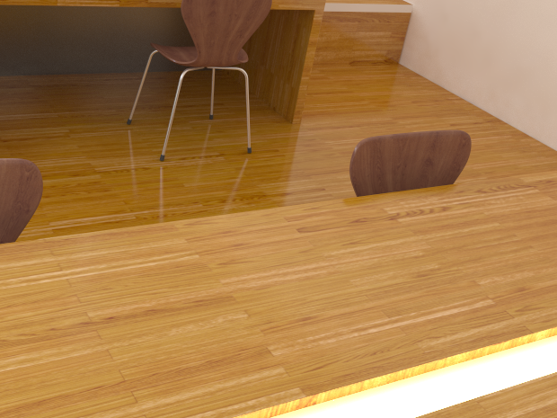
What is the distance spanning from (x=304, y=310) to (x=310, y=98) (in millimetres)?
2854

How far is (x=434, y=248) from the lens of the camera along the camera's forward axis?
5.49 feet

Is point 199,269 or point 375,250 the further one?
point 375,250

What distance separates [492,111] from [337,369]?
3.43 meters

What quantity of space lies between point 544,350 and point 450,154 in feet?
2.39

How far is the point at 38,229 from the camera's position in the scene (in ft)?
8.45

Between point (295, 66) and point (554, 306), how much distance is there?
2.35m

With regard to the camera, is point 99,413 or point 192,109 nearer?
point 99,413

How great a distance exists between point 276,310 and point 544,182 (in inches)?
40.6

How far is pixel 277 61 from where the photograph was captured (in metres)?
3.83

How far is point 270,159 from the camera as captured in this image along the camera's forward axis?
338cm

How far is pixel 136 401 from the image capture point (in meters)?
1.12

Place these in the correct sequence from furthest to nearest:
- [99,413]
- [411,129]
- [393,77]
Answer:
1. [393,77]
2. [411,129]
3. [99,413]

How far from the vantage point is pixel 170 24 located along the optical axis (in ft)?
13.1

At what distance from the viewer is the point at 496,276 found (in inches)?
63.7

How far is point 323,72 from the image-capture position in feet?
15.0

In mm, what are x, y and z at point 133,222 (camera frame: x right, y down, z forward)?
(-499, 46, 2725)

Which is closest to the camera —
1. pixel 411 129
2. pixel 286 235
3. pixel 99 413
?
pixel 99 413

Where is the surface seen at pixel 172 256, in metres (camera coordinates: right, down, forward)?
(-0.20, 0.09, 1.46)

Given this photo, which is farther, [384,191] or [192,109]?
[192,109]

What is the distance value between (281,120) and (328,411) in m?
2.69

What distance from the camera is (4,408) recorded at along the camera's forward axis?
106cm

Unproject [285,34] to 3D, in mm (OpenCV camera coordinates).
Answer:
(32, -826, 3744)
